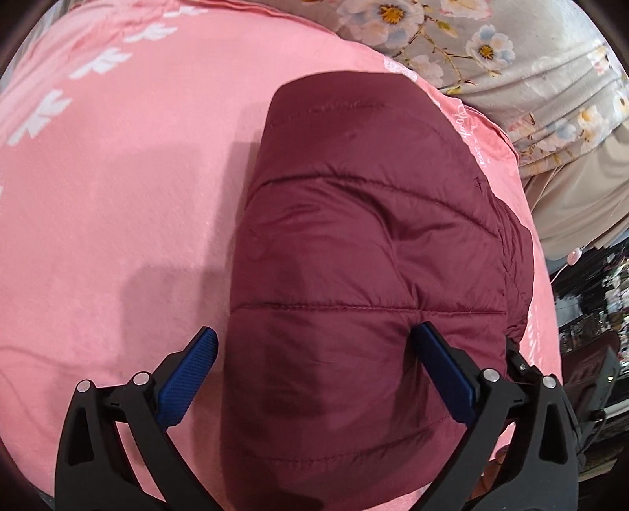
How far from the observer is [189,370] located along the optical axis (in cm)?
7.8

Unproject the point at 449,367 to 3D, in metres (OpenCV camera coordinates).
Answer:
(0.051, 0.043, 0.074)

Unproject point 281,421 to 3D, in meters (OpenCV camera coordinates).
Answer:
(-0.013, 0.066, 0.079)

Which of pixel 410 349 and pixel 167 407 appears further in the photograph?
pixel 410 349

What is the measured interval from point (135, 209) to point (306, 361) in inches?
5.86

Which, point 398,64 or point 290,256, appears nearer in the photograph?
point 290,256

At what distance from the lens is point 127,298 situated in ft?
0.367

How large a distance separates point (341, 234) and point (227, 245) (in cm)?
8.5

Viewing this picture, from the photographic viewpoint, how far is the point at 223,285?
0.456 ft

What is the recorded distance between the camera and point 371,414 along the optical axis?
85 millimetres

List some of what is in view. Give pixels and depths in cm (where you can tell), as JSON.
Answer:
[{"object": "maroon quilted puffer jacket", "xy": [366, 252], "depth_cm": 10.0}, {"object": "pink blanket", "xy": [118, 204], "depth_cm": 12.8}, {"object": "grey floral sheet", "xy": [511, 71]}]

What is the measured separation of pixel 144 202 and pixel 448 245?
0.196 m

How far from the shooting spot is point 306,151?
0.359ft

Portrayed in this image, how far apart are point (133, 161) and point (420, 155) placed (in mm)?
207

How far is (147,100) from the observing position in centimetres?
17.5

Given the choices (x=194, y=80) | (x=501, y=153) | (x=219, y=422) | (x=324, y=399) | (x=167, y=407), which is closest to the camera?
(x=167, y=407)

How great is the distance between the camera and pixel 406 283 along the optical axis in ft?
0.349

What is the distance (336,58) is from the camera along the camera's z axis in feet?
1.187
